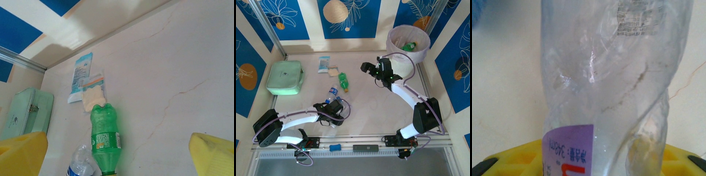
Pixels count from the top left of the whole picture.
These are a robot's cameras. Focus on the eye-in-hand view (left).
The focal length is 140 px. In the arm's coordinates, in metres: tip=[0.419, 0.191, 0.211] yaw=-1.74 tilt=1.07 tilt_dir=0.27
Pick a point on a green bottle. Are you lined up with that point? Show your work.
Green bottle: at (105, 139)
Spot straight below the gripper: (191, 150)
Gap right in the picture ≈ -0.140 m
Gap up in the picture ≈ 0.021 m
Picture right, in the arm's axes = (cos(yaw), sin(yaw)) = (cos(-1.74), sin(-1.74)) = (-0.168, -0.986)
Picture up, in the arm's axes = (-sin(yaw), cos(yaw)) = (0.986, -0.168)
Move = gap right × picture right + gap up × picture up = -0.140 × (-0.168, -0.986) + 0.021 × (0.986, -0.168) = (0.044, 0.135) m
New position = tip + move = (0.419, 0.191) + (0.044, 0.135) = (0.463, 0.326) m
Length of the move = √(0.044² + 0.135²) = 0.142 m
Lined up (within 0.02 m)? 0.142 ≥ 0.02, so no
